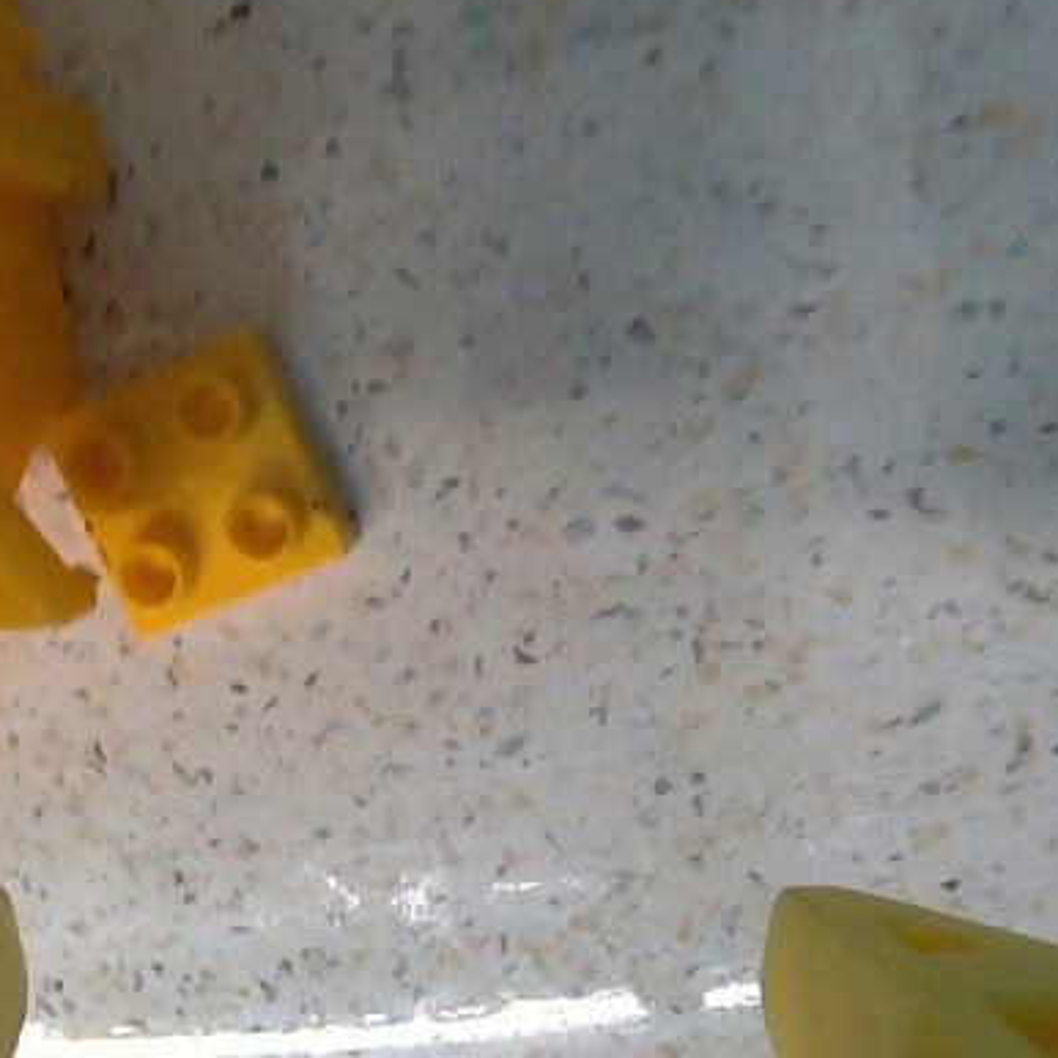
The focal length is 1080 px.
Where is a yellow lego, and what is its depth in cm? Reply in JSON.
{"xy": [195, 475], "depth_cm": 13.8}
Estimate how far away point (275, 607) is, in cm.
15.0
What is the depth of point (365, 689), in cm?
14.9
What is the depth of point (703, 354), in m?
0.134
